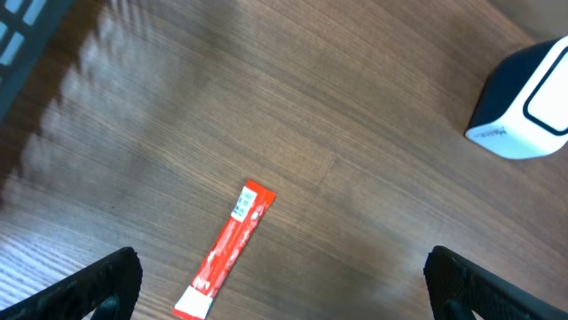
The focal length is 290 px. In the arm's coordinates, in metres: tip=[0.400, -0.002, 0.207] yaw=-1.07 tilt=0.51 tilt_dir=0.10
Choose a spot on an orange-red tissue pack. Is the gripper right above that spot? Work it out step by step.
Orange-red tissue pack: pixel (257, 196)
Where the gripper would land: (239, 194)
Gap right in the picture ≈ 0.020 m
Gap up in the picture ≈ -0.004 m
Picture right, in the arm's axes = (cos(yaw), sin(yaw)) = (cos(-1.07), sin(-1.07)) = (0.480, -0.877)
Picture up, in the arm's axes = (-sin(yaw), cos(yaw)) = (0.877, 0.480)
Move = gap right * picture right + gap up * picture up = 0.020 * (0.480, -0.877) + (-0.004) * (0.877, 0.480) = (0.006, -0.019) m
Target = tip + move = (0.400, -0.002) + (0.006, -0.019) = (0.406, -0.021) m
Length of the move = sqrt(0.006^2 + (-0.019)^2) = 0.01992 m
Lined up (within 0.02 m)? 0.01992 < 0.02, so yes
